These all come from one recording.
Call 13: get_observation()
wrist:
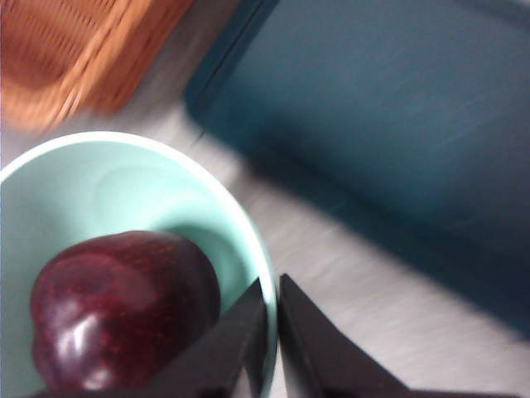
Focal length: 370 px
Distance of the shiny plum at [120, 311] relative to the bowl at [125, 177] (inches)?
2.4
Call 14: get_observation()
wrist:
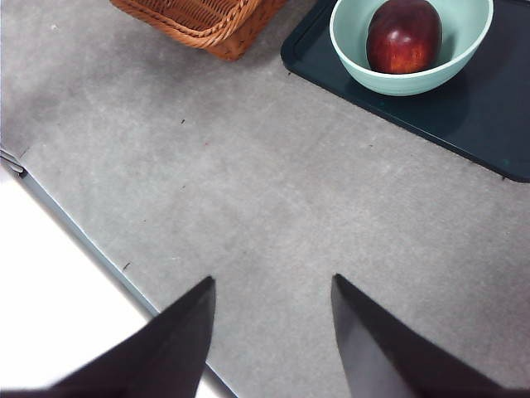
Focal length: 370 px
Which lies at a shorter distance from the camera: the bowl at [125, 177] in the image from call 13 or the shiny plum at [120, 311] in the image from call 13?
shiny plum
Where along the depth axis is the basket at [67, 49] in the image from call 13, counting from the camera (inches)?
10.9
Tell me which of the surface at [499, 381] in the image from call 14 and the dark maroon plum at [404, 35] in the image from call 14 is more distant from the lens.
dark maroon plum at [404, 35] in the image from call 14
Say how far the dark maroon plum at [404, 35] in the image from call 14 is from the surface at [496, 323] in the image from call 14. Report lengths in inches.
8.6
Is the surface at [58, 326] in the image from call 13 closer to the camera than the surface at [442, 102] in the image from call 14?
Yes
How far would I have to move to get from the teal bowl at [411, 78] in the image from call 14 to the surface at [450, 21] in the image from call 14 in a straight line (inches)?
3.3
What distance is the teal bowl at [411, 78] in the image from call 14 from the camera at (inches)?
11.0
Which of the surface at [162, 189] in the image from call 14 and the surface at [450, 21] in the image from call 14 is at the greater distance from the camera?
surface at [162, 189] in the image from call 14
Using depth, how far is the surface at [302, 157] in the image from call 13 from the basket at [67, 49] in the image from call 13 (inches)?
7.7
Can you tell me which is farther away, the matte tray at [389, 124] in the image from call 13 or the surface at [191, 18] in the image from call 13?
surface at [191, 18] in the image from call 13
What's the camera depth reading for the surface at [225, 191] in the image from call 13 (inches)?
4.5
